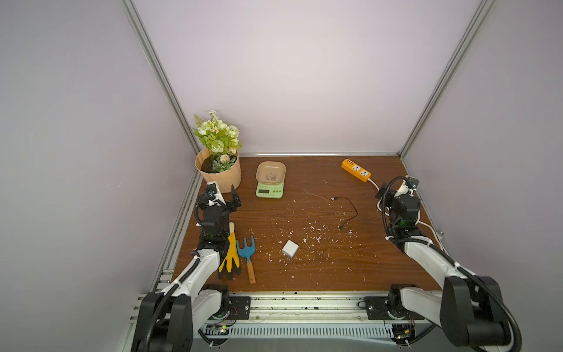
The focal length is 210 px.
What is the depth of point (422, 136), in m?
1.11
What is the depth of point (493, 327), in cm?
40.4
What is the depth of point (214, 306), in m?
0.62
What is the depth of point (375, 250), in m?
0.88
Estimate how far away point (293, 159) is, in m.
1.23
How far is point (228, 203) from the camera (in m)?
0.74
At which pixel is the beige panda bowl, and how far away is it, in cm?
(268, 172), 110.3 cm
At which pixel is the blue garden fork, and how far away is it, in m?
(246, 250), 0.872 m
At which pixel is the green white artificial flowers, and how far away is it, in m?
(222, 143), 0.914 m
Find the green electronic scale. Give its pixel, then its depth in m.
(264, 190), 1.063 m
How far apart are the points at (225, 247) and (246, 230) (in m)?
0.30
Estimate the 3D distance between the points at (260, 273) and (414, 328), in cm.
55.8
